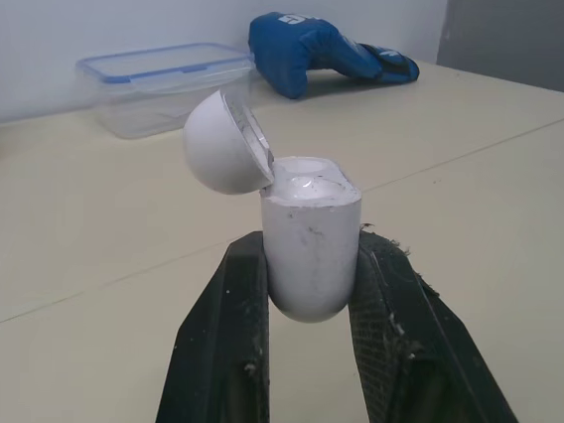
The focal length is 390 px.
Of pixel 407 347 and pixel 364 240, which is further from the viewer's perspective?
pixel 364 240

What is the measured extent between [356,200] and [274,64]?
1.826 ft

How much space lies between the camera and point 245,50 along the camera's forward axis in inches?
25.69

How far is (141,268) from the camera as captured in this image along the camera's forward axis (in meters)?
0.276

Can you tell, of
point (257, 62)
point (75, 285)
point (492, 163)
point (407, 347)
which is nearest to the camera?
point (407, 347)

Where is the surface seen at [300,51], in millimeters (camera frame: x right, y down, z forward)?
(26, -226, 547)

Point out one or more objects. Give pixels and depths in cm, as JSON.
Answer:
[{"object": "white earbud case", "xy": [306, 239], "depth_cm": 7.4}]

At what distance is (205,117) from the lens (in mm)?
73

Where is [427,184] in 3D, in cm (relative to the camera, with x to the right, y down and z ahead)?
(14.0, -2.6, 37.5)

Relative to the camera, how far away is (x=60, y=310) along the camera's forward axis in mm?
244

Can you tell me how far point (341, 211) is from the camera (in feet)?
0.241

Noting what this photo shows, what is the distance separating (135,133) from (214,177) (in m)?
0.438

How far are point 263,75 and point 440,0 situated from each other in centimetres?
49.6

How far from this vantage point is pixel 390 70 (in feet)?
2.133

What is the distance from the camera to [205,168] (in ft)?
0.248

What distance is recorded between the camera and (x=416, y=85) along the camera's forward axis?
667 millimetres

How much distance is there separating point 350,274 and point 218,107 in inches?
1.65

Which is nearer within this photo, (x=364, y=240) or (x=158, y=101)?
(x=364, y=240)
